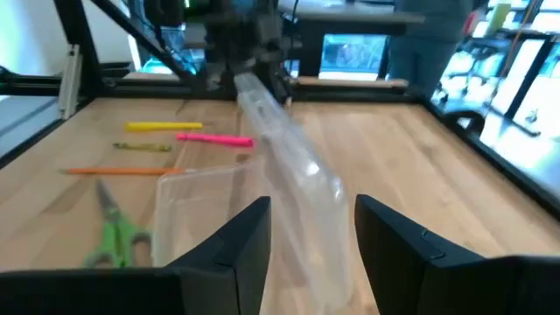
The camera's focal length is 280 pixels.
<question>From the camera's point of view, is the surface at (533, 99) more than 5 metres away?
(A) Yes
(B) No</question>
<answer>B</answer>
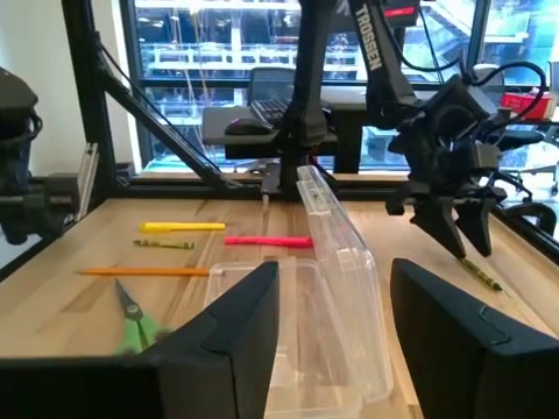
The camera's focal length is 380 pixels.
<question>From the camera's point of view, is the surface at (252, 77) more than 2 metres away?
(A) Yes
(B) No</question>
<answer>A</answer>
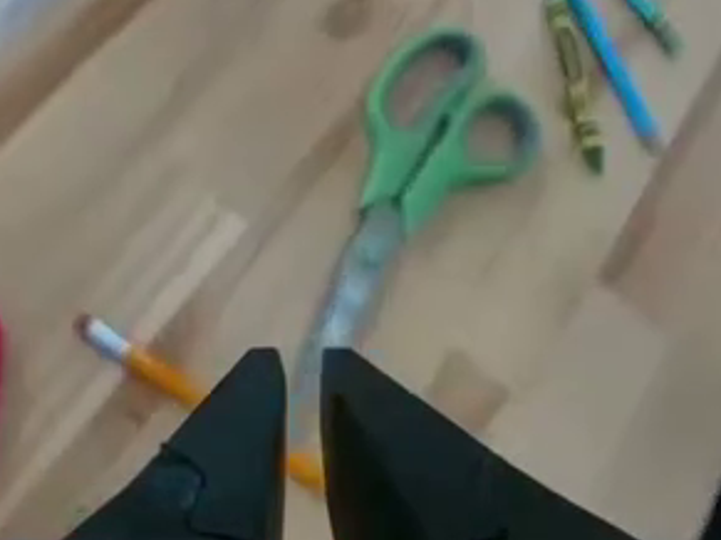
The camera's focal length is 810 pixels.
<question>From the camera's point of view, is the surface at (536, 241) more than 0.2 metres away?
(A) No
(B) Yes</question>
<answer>B</answer>
